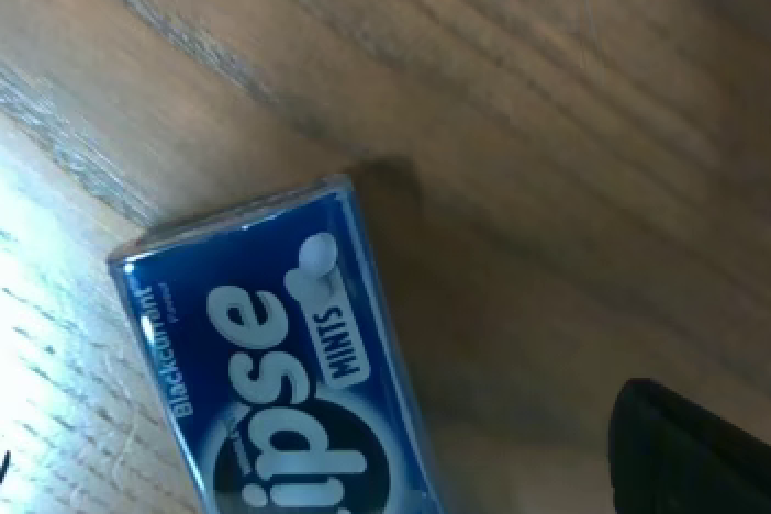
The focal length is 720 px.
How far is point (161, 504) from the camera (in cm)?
13.4
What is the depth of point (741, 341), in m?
0.13
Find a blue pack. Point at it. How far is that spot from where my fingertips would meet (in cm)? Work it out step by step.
Where the fingertips would meet: at (290, 441), depth ≈ 9.5 cm
Blue pack: at (247, 284), depth ≈ 10.6 cm
Ahead = object depth − fingertip depth = 10.6 − 9.5 = 1.1 cm
Right of the fingertips ≈ -0.6 cm
Down from the fingertips ≈ -1.9 cm
Total distance = √(ahead² + right² + down²) = √(1.1² + (-0.6)² + (-1.9)²) = 2.3 cm
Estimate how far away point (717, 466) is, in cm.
7.1
